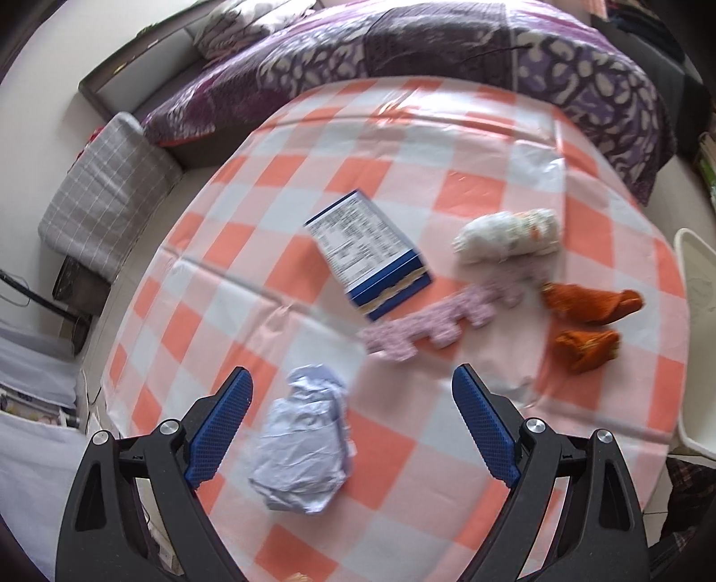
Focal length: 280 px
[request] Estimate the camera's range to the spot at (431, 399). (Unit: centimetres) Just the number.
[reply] 16.0
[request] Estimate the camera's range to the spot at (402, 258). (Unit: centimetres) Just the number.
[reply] 18.7
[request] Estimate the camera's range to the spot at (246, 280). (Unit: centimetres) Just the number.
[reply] 25.0
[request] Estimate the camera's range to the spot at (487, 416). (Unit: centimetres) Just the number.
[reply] 7.8
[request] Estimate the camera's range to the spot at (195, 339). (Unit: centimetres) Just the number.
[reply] 24.2
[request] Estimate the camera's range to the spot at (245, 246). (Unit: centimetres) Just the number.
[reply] 27.0
